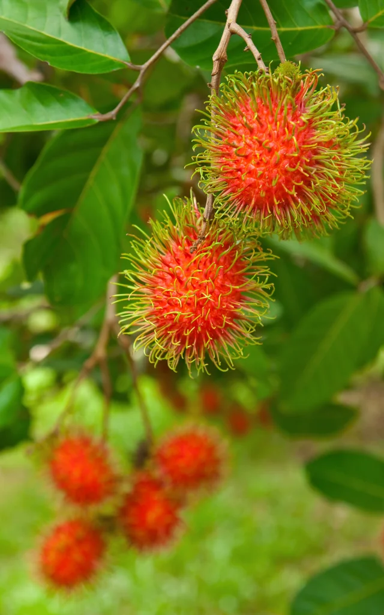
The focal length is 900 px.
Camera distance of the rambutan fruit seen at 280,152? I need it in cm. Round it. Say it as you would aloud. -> thirty-three centimetres
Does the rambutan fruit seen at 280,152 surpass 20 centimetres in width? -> no
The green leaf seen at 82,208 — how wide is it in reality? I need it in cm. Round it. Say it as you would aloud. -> five centimetres
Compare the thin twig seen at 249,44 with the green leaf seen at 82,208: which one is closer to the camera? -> the thin twig
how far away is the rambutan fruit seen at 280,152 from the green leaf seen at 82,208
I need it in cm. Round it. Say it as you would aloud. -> fifteen centimetres
